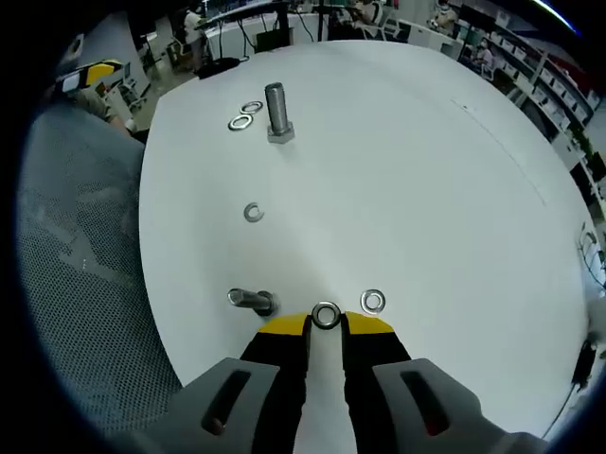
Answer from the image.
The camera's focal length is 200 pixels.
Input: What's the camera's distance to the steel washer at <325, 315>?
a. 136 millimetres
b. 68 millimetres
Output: a
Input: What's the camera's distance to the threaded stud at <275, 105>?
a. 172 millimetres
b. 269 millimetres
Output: a
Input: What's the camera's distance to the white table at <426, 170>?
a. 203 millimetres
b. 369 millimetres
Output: a
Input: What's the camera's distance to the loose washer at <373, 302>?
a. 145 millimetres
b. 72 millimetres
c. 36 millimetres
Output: a
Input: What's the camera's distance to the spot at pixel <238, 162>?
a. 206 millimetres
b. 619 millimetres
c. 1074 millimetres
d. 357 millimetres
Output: a
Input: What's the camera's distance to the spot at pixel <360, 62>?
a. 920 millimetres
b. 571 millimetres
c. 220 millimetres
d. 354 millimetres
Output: d
